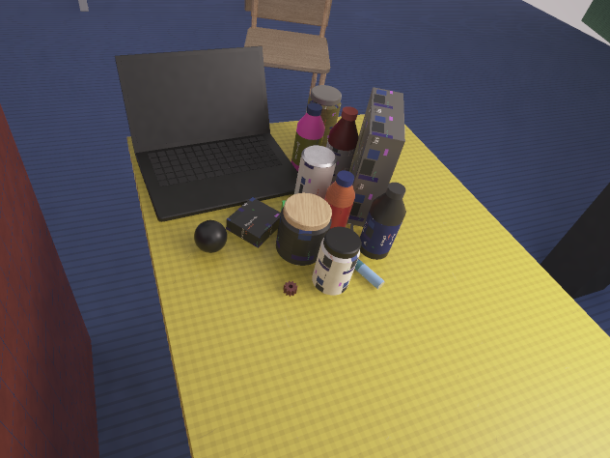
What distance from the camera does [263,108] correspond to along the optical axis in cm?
98.6

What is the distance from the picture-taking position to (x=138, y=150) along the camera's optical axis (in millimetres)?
883

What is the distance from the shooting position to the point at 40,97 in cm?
236.1

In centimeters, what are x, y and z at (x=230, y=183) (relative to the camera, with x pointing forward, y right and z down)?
(86.1, -15.3, -9.4)

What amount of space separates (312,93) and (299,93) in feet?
6.654

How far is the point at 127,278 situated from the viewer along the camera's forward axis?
1616 millimetres

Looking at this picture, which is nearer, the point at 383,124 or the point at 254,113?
the point at 383,124

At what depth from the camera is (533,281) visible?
81.8 centimetres

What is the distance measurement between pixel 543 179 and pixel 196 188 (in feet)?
7.726

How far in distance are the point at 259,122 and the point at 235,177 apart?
0.608 feet

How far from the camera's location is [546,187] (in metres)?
2.491

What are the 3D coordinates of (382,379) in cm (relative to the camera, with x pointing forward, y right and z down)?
(63.0, 11.2, 21.8)

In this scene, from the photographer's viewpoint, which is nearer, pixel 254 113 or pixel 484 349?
pixel 484 349

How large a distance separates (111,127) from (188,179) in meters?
1.699

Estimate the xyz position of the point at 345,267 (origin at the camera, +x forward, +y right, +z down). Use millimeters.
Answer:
(663, 61, 58)

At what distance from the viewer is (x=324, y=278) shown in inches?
27.18

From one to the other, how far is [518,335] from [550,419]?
0.444 feet

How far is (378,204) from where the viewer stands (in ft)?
2.385

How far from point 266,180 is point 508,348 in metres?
0.532

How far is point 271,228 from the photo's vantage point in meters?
0.780
